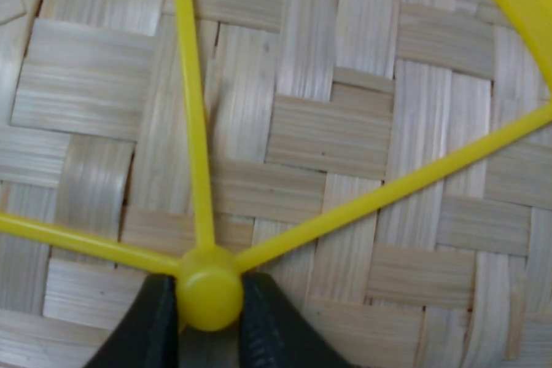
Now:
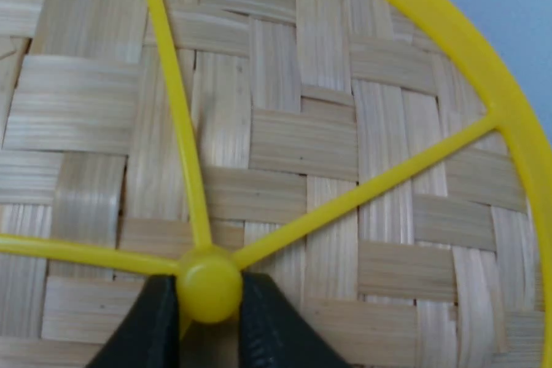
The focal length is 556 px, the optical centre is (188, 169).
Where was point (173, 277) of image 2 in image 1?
on the gripper
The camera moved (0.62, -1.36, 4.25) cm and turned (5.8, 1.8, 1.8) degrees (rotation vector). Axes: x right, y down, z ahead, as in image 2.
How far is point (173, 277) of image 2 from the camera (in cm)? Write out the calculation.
In image 1: it moves with the camera, so can't triangulate
Depth ≈ 11.3 cm
